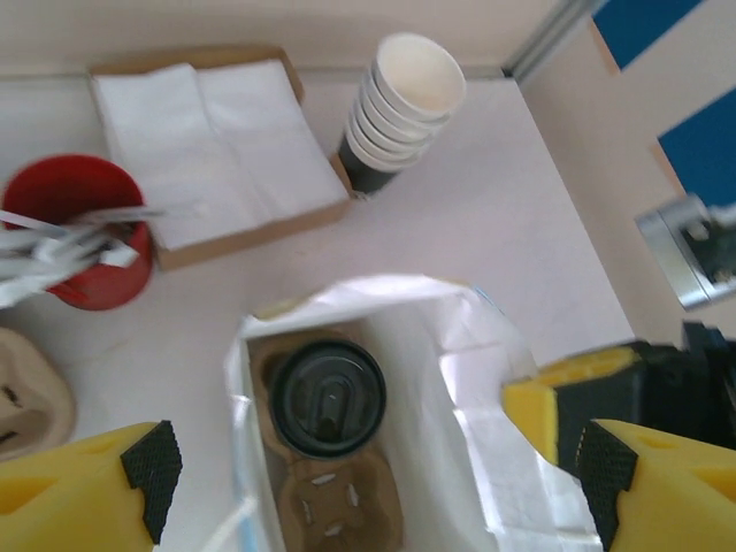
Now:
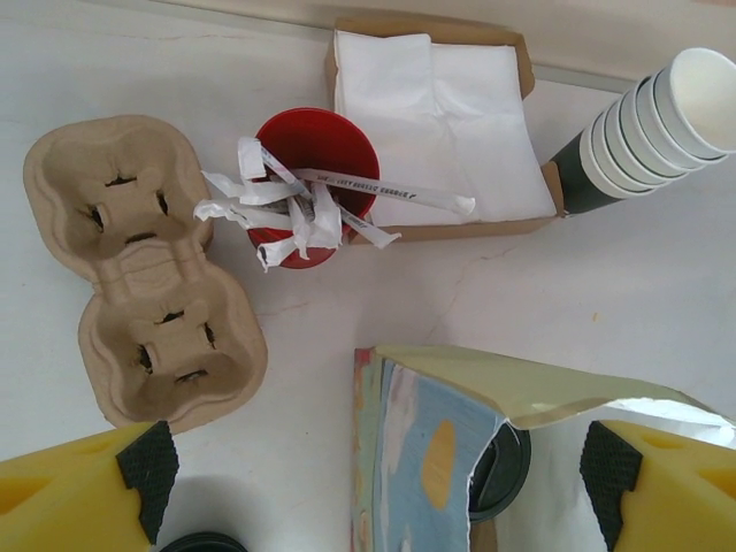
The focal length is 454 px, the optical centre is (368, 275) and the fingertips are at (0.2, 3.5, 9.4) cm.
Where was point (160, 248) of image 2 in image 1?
out of view
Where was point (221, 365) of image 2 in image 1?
[31, 420]
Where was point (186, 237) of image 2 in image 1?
out of view
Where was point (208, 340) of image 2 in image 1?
[12, 402]
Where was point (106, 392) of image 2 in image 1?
out of view
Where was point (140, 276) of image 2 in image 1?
out of view
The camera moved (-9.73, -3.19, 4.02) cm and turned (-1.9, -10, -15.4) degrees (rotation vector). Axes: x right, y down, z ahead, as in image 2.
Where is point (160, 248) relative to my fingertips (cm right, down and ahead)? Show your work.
Same point in image 1: out of view, so can't triangulate
Estimated depth ≈ 29.9 cm
Right of the camera = (x − centre x) × depth / focal length = (160 − 368) × 29.9 / 454 = -13.7 cm
Down from the camera = (y − centre y) × depth / focal length = (248 − 275) × 29.9 / 454 = -1.8 cm
Offset = (right, down, depth) − fingertips = (-13.7, -1.8, 29.9) − (0.2, 3.5, 9.4) = (-13.9, -5.3, 20.5) cm
Would closing now pinch that exact spot? no
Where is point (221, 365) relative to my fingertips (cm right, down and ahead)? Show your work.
Same point in image 1: (31, 420)
Lens distortion: small
Without the rotation = (31, 420) rotated by (1.9, 10, 15.4) degrees = (121, 315)
Shift in x = 121 − 221 = -100 px
Pixels from centre = 121 − 368 = -247 px
Depth = (focal length × move right − pixels from centre × move ahead) / shift = (454 × (-9.73) − (-247) × 4.02) / (-100) = (-4417.42 − (-992.94)) / (-100) = -3424.48 / (-100) = 34.2 cm
Right of the camera = (x − centre x) × depth / focal length = (221 − 368) × 34.2 / 454 = -11.1 cm
Down from the camera = (y − centre y) × depth / focal length = (365 − 275) × 34.2 / 454 = 6.8 cm
Offset = (right, down, depth) − fingertips = (-11.1, 6.8, 34.2) − (0.2, 3.5, 9.4) = (-11.3, 3.3, 24.8) cm
Would closing now pinch that exact spot? no
